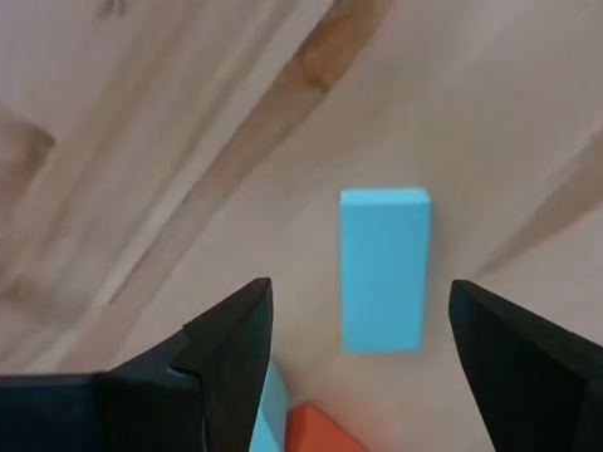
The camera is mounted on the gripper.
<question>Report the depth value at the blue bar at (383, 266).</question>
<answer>I'd estimate 14.2 cm.</answer>
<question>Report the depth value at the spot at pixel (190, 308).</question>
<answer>I'd estimate 16.8 cm.</answer>
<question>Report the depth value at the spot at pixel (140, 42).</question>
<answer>I'd estimate 13.0 cm.</answer>
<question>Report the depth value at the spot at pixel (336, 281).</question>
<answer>I'd estimate 16.0 cm.</answer>
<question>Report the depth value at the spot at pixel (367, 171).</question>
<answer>I'd estimate 14.2 cm.</answer>
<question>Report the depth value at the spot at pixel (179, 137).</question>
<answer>I'd estimate 14.1 cm.</answer>
